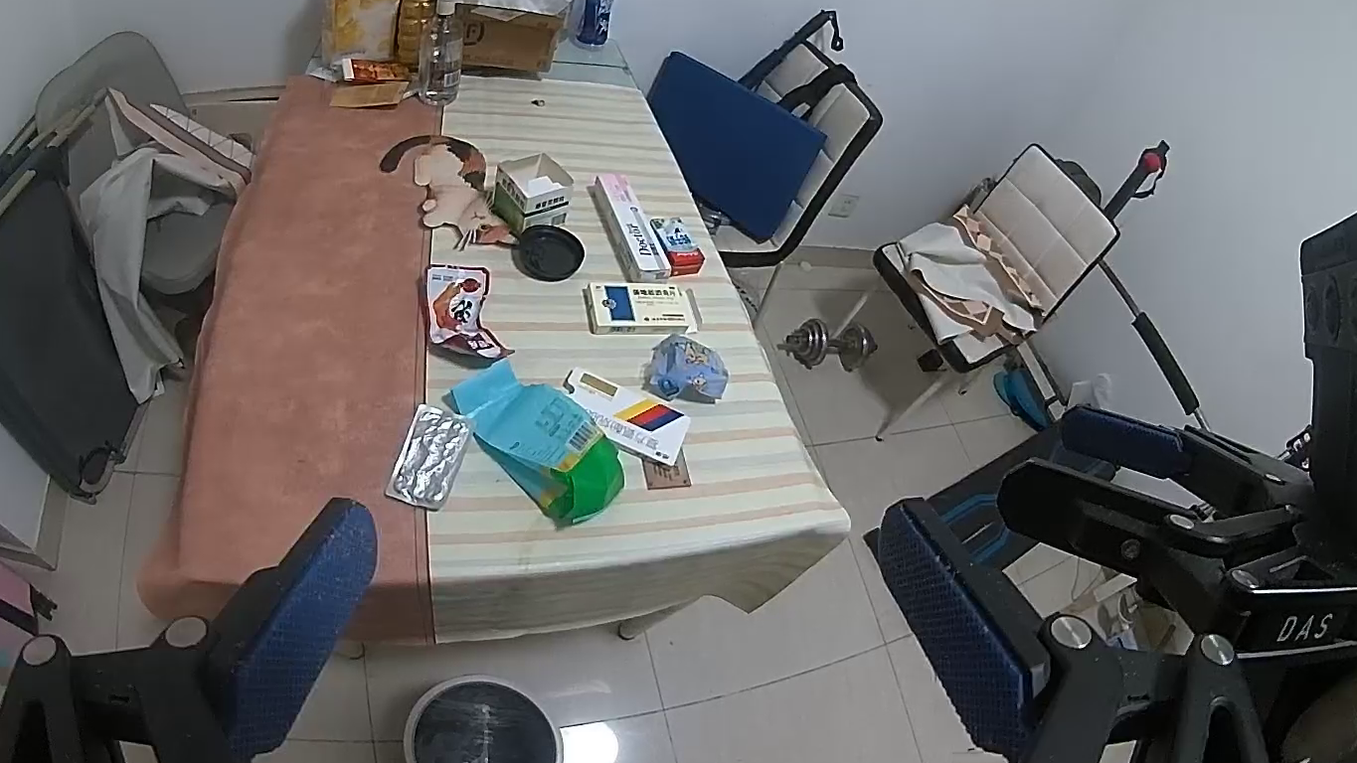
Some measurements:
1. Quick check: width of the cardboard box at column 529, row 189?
Best guess: 12.0 cm.
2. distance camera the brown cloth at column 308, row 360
Roughly 61.1 cm.
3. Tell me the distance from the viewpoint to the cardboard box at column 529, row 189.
81.2 cm, roughly.
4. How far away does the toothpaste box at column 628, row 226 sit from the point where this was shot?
Approximately 88.3 cm.
